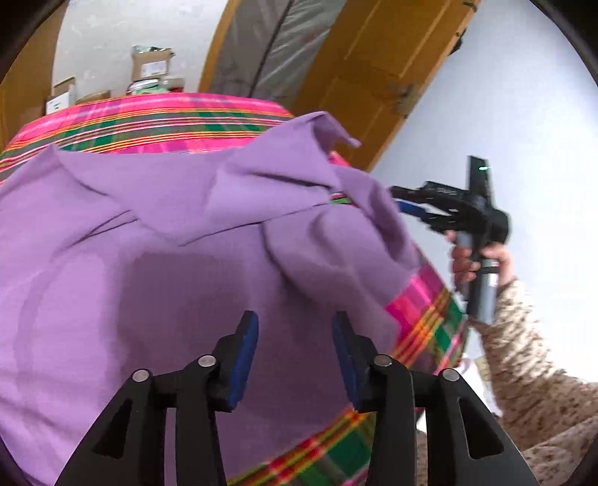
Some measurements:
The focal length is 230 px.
The additional distance from the camera to the surface at (438, 140), beyond the table seen at (209, 123), is 0.585 m.
The additional distance from the camera to the purple garment seen at (157, 232), beyond the surface at (274, 426), is 0.050 m.
The additional distance from the camera to the surface at (229, 327), beyond the surface at (242, 411), is 0.034 m.
The additional distance from the camera to the surface at (247, 157), beyond the surface at (274, 312), is 0.042 m.
The camera sees the surface at (340, 405) at a depth of 0.153 m.
